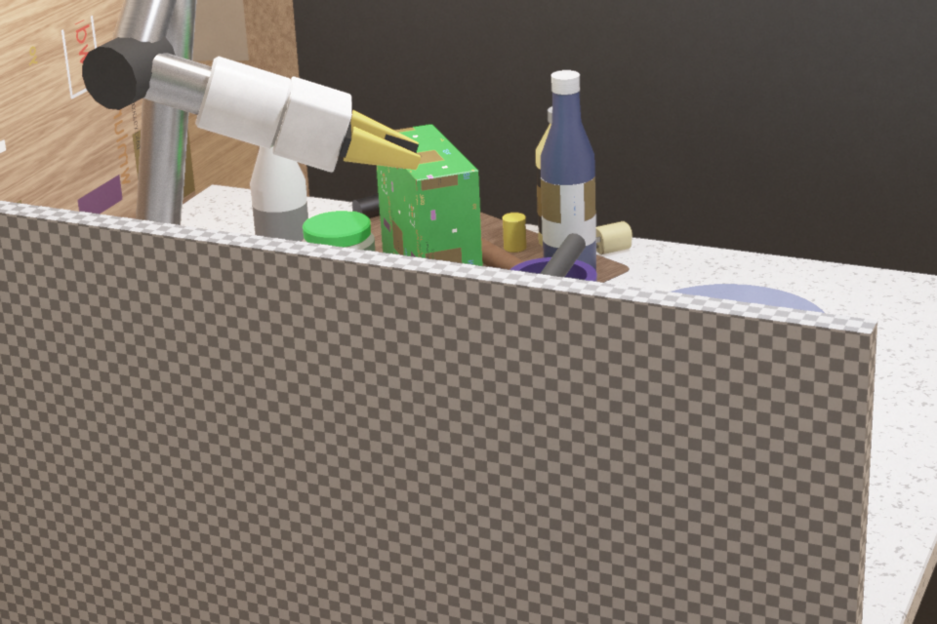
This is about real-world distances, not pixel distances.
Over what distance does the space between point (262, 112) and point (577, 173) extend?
47.2 centimetres

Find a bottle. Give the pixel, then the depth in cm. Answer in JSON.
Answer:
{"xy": [567, 173], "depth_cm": 205.7}

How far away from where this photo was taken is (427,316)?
4.209ft

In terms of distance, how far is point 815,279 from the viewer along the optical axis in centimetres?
208.9

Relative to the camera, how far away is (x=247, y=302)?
134.2 cm

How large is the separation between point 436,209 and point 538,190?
13.91 inches

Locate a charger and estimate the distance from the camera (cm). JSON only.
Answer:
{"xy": [613, 238], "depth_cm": 216.2}

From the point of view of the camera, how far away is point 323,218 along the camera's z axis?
6.453 ft

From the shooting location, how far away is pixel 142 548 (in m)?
1.485

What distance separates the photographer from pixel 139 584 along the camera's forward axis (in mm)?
1503

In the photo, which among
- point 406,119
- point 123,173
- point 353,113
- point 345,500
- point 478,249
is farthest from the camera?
point 406,119

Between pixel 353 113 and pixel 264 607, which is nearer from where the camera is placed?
pixel 264 607

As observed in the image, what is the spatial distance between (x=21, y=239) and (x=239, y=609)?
1.085 ft

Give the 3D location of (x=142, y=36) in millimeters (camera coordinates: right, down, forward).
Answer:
(-292, -247, 1696)

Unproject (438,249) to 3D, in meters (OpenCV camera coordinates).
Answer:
(-0.029, -0.062, 1.867)

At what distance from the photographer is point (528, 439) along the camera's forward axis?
1290 millimetres

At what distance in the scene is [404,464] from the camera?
4.406 feet

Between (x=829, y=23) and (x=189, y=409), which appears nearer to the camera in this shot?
(x=189, y=409)

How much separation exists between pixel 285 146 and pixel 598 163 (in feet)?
2.833
